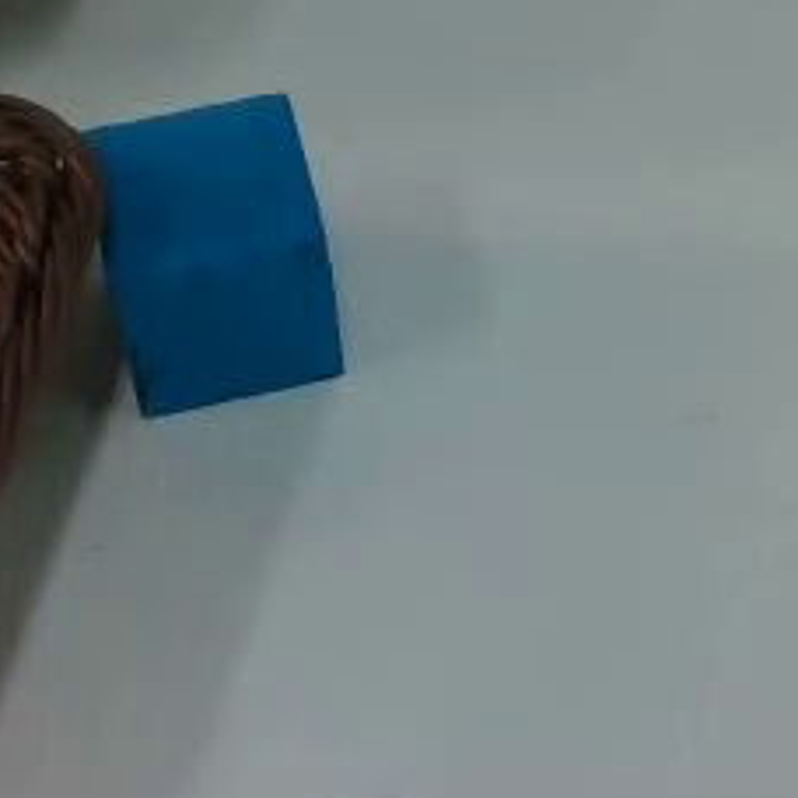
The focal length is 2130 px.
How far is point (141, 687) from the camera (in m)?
0.451
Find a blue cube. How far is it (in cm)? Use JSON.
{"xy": [222, 253], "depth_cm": 46.6}
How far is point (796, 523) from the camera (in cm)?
47.4
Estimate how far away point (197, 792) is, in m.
0.435
